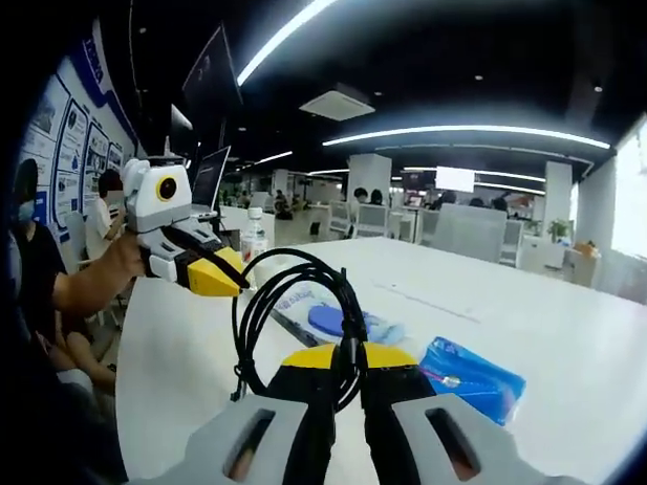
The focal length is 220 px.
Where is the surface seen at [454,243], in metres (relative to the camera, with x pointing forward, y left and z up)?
(1.214, -0.812, -0.004)

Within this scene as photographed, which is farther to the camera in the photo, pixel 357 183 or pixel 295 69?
pixel 357 183

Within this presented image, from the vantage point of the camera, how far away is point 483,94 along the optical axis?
195.5 cm

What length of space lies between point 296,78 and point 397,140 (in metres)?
2.922

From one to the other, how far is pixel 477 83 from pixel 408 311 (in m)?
3.125

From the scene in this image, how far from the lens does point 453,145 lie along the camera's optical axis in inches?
160.64

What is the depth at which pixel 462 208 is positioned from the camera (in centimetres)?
120.6

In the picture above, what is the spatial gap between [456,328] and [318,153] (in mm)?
5417

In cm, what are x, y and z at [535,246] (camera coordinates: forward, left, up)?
(186.0, -266.5, -4.2)

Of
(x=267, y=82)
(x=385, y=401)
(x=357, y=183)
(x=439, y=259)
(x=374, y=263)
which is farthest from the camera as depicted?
(x=357, y=183)

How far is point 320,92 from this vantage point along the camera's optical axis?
9.454 ft

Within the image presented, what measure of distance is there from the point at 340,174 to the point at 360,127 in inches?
52.51

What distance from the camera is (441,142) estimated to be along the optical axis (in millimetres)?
4192

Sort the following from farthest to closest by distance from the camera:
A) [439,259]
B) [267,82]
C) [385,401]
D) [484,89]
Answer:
[267,82] → [484,89] → [439,259] → [385,401]

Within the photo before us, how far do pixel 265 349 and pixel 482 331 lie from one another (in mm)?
369

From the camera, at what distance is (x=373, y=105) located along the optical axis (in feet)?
9.603

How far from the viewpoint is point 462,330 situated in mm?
316

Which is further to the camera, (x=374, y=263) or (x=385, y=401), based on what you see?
(x=374, y=263)

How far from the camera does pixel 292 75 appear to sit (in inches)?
95.59

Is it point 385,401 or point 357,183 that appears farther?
point 357,183

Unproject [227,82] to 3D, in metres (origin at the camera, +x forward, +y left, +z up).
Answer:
(0.535, 0.328, 0.519)

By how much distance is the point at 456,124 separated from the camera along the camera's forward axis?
3056 millimetres

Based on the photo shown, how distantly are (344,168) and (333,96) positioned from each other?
8.256ft
